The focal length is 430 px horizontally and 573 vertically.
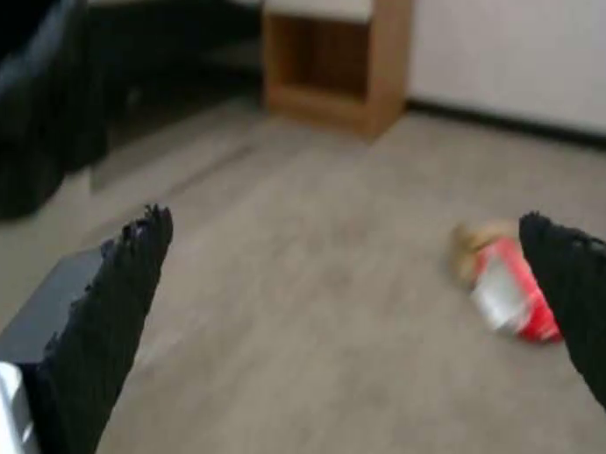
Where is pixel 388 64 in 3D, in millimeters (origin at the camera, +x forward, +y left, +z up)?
(1353, -272, 390)

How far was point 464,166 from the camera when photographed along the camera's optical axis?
1.196 m

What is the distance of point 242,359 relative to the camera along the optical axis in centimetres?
65.2

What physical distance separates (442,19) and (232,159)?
793 millimetres

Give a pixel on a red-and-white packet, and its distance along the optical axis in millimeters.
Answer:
(516, 295), 685 millimeters

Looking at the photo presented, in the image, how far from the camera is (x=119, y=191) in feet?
3.488

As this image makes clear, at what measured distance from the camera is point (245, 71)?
1.937 metres

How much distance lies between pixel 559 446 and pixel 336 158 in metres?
0.818

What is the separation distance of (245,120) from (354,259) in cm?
76.2

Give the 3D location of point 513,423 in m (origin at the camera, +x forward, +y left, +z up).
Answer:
(0.565, -0.283, -0.199)

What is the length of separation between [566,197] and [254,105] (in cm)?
105.3

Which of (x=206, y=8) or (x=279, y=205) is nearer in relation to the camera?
(x=279, y=205)

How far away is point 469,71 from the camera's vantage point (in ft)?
4.645

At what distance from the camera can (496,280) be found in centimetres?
71.6

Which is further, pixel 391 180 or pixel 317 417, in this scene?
pixel 391 180

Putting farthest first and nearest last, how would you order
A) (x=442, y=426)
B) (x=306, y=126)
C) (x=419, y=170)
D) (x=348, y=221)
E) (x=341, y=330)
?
(x=306, y=126) → (x=419, y=170) → (x=348, y=221) → (x=341, y=330) → (x=442, y=426)

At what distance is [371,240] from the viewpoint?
905 mm

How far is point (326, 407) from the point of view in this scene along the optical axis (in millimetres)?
586
